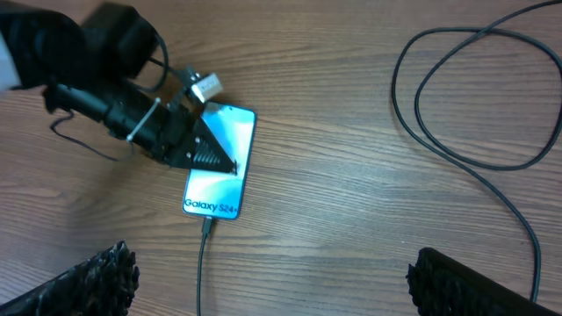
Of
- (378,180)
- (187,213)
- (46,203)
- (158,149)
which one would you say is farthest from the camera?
(46,203)

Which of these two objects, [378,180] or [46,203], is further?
[46,203]

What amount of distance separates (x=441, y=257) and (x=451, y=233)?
30.8cm

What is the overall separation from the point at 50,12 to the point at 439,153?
429 mm

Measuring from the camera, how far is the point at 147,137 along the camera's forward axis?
0.322 metres

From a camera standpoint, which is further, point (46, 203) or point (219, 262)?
point (46, 203)

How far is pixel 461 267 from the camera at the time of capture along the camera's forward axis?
0.077 m

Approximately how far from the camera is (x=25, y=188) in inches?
19.01

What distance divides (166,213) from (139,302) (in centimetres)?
12.7

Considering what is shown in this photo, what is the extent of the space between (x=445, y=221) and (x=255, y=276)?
0.815ft

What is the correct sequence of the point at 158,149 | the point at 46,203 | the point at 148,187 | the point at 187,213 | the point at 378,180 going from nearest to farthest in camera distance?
1. the point at 158,149
2. the point at 378,180
3. the point at 187,213
4. the point at 148,187
5. the point at 46,203

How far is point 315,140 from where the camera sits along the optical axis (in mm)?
397

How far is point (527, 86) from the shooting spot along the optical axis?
1.169 ft

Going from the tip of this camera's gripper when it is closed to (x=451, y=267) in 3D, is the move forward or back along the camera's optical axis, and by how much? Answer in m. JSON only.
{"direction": "back", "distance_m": 0.018}

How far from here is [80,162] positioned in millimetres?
471

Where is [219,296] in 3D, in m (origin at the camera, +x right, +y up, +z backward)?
(-0.079, -0.186, -0.378)

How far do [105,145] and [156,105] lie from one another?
0.202 metres

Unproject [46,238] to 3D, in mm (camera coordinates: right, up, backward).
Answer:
(-374, -131, -454)

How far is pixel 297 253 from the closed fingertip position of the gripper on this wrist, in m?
0.291

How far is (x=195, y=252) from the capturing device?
398 millimetres

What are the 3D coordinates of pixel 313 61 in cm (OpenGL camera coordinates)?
(5.1, 14.1, -42.4)

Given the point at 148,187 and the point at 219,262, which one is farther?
the point at 148,187

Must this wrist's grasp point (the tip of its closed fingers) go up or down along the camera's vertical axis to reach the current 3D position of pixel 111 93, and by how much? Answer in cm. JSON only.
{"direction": "up", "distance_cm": 10.2}

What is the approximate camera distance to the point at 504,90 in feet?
1.183

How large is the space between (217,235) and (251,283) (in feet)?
0.261

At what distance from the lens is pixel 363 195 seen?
1.210ft

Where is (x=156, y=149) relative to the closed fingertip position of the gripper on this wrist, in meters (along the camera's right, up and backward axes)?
(-0.138, 0.043, -0.228)
